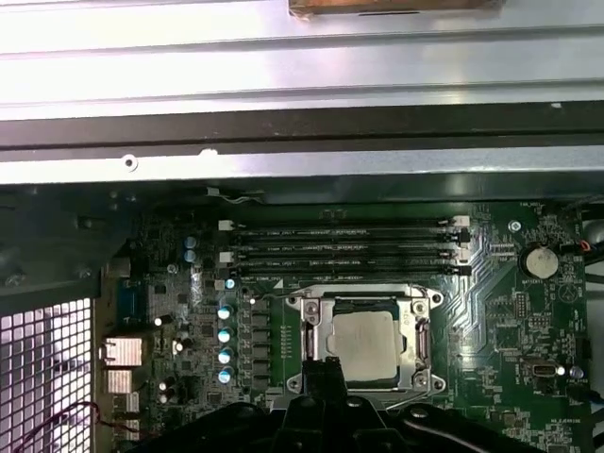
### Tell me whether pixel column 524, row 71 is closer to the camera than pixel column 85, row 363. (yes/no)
no

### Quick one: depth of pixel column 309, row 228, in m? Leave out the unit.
0.249

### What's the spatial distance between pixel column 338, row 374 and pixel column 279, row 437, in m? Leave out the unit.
0.051

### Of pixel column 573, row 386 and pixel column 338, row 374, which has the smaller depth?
pixel column 338, row 374

